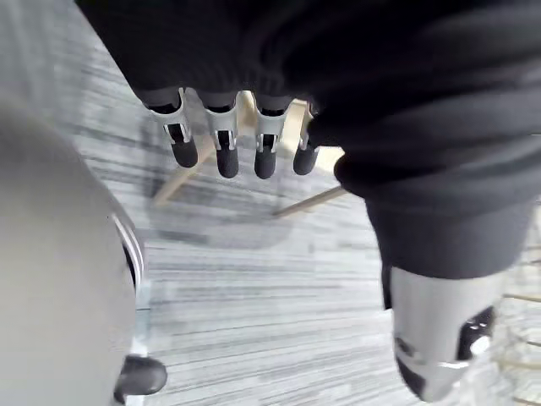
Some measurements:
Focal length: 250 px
camera to the spot at pixel <208, 242> distance pls
I need it in mm.
=> 606 mm
What depth would a depth sensor at the camera report for the spot at pixel <308, 329>, in mm?
=> 702 mm
Work out how far the spot at pixel <284, 340> is from the camera's viewpoint. I need it in mm.
=> 662 mm
Need the closer of the spot at pixel <443, 385> and the spot at pixel <463, 268> to the camera.
=> the spot at pixel <463, 268>
Is the spot at pixel <154, 85> further away from the camera than the spot at pixel <121, 90>? Reply YES or NO.
=> NO
